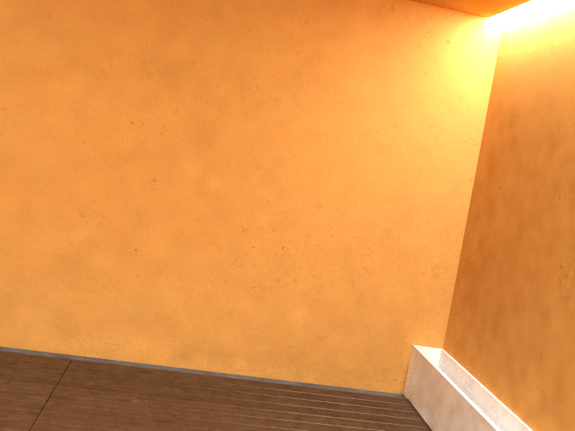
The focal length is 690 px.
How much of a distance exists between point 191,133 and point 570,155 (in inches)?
102

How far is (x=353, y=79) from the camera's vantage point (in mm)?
5138

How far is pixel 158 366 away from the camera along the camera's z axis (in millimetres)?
5191

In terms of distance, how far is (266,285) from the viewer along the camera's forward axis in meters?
5.24

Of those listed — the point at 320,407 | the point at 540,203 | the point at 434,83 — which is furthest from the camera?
the point at 434,83

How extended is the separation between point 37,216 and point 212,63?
165 cm

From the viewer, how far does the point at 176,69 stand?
196 inches

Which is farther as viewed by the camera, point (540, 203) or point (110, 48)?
point (110, 48)

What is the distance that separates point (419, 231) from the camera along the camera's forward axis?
5332mm

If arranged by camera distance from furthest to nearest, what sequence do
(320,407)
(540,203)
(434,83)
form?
(434,83) > (320,407) > (540,203)

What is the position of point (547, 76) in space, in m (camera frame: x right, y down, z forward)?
(1.68, -0.90, 4.39)

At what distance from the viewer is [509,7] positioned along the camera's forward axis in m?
4.79

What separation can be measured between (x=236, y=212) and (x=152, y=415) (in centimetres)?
157

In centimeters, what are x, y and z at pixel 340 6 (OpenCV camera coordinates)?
(39, -155, 506)

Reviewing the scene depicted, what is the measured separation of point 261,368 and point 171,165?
1676 millimetres

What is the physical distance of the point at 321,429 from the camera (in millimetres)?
4482

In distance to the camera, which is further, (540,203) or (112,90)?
(112,90)

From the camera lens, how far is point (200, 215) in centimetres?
512

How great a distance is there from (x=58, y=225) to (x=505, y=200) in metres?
3.16

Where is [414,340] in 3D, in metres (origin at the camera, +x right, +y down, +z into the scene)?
(0.99, 0.98, 5.43)

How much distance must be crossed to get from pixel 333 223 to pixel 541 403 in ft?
6.53

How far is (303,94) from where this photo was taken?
5108 millimetres

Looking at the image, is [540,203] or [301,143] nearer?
[540,203]
